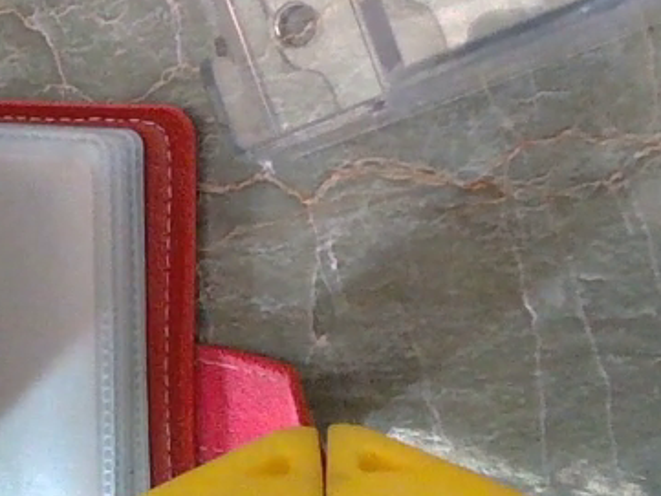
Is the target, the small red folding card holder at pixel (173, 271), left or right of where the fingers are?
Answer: left
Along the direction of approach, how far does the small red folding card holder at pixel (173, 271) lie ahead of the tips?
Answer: 3.2 cm
